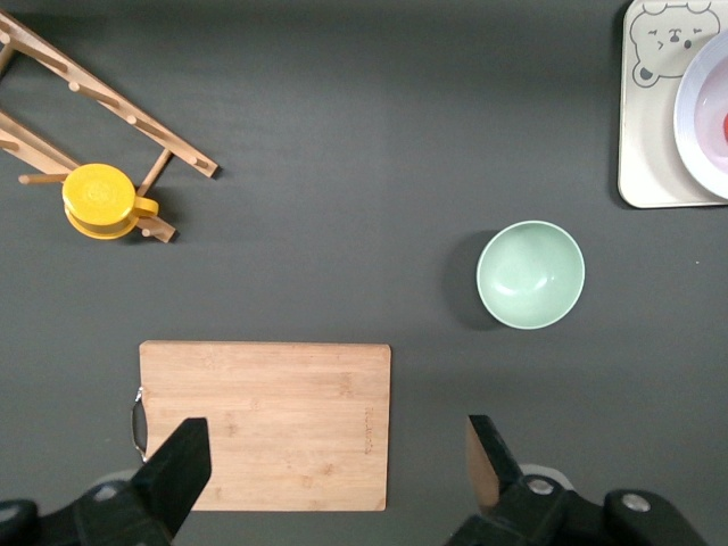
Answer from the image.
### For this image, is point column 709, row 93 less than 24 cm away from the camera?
No.

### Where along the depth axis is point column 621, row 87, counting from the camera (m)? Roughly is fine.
0.57 m.

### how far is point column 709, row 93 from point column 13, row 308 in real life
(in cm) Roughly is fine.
95 cm.

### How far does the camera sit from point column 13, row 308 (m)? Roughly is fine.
0.58 m.

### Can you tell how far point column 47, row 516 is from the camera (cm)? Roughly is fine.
10 cm.

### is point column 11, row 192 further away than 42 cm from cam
Yes.

